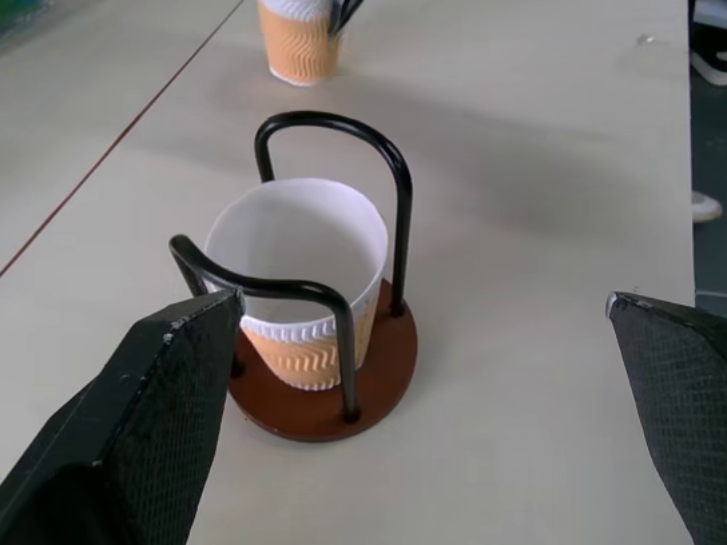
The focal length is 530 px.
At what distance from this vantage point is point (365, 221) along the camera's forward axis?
0.217m

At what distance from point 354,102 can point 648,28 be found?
27.6 centimetres

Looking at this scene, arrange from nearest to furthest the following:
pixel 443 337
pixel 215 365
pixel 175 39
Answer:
pixel 215 365, pixel 443 337, pixel 175 39

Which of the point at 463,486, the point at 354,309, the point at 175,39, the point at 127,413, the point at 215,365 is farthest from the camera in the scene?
the point at 175,39

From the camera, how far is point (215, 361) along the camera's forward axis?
89 mm

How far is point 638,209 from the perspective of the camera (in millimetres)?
333

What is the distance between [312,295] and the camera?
16.2cm

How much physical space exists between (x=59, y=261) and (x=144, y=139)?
106mm

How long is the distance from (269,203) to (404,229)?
57 mm

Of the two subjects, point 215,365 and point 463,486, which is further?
point 463,486

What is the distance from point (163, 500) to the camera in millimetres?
69

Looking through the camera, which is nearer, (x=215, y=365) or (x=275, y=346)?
(x=215, y=365)

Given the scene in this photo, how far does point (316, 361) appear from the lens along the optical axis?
0.221m

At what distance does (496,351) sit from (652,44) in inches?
13.11

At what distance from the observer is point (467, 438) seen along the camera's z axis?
0.829 feet

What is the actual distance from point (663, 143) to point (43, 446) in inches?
16.25

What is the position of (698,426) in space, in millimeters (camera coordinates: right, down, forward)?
(48, 22, 74)

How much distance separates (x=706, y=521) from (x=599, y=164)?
323mm

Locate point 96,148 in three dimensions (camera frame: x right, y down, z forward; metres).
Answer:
(-0.182, -0.085, 0.360)

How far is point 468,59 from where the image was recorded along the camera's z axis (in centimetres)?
41.8

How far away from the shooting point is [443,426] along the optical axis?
25.6cm

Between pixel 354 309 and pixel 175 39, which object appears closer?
pixel 354 309

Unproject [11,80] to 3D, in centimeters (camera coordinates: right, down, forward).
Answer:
(-26.6, -14.5, 39.9)
